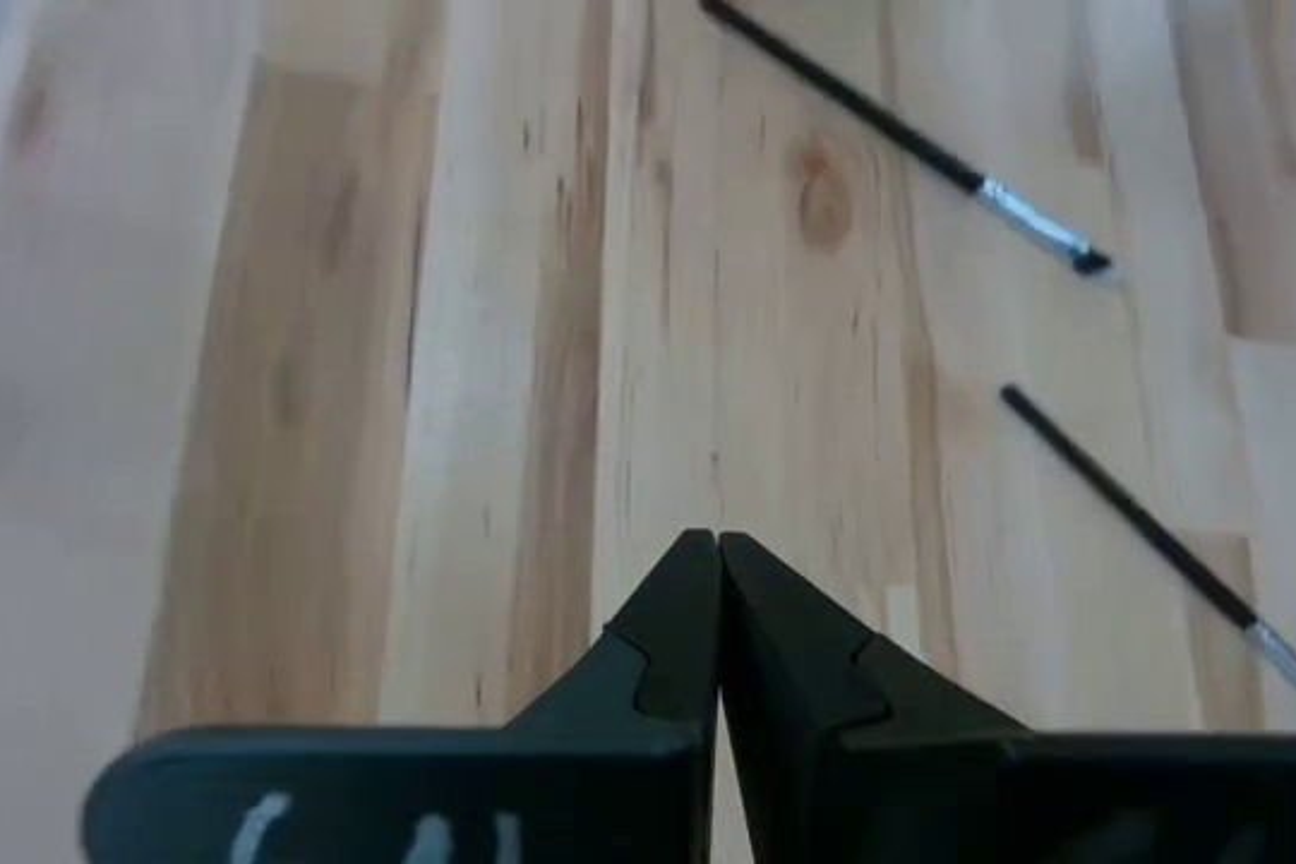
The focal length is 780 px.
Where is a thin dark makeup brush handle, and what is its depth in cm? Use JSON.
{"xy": [1191, 567], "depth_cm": 23.0}
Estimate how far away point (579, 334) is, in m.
0.192
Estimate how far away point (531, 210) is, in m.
0.196
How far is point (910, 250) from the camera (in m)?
0.231
